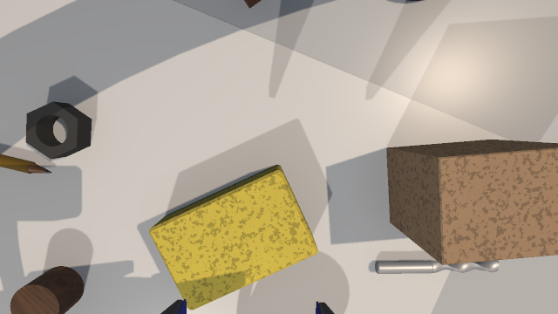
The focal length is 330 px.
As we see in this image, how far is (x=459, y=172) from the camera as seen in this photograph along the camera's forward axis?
0.19 metres

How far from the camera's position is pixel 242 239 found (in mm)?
248

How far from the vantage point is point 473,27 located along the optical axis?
275 millimetres

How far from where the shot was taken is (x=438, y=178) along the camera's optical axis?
19.5 cm

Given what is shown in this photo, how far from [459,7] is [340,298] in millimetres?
267

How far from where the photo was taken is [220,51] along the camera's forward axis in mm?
272

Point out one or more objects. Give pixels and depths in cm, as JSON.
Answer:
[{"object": "nut", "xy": [45, 134], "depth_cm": 26.5}, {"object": "cylinder", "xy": [49, 293], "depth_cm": 25.2}, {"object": "box", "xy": [476, 199], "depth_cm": 19.6}, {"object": "sponge", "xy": [234, 237], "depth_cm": 24.8}]

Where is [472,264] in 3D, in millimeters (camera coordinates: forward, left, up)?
(285, -167, -93)

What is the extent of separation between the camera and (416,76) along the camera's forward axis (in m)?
0.28

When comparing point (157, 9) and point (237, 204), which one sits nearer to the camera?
point (237, 204)

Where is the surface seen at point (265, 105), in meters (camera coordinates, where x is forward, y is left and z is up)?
(0.277, 0.011, 0.043)

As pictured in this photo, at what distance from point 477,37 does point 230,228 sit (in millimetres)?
254

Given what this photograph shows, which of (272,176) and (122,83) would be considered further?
(122,83)

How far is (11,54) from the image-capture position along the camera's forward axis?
0.27 metres

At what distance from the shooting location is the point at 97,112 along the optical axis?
10.79 inches

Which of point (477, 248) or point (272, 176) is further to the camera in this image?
point (272, 176)

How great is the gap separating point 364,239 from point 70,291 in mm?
248

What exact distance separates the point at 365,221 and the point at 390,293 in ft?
0.23
